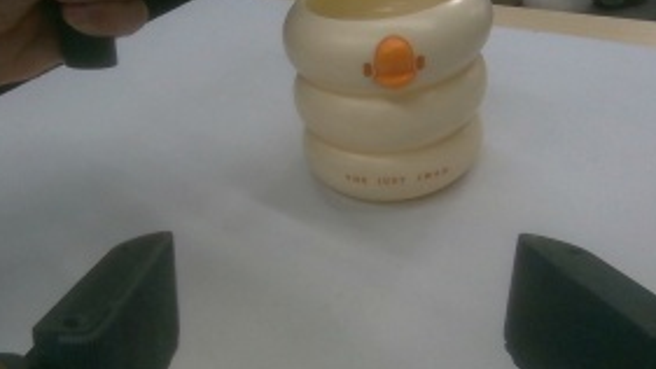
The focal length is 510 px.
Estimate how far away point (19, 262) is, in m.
0.296
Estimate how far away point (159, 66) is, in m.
0.475
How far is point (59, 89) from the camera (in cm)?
47.0
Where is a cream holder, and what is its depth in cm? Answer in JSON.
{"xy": [393, 122], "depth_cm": 24.7}
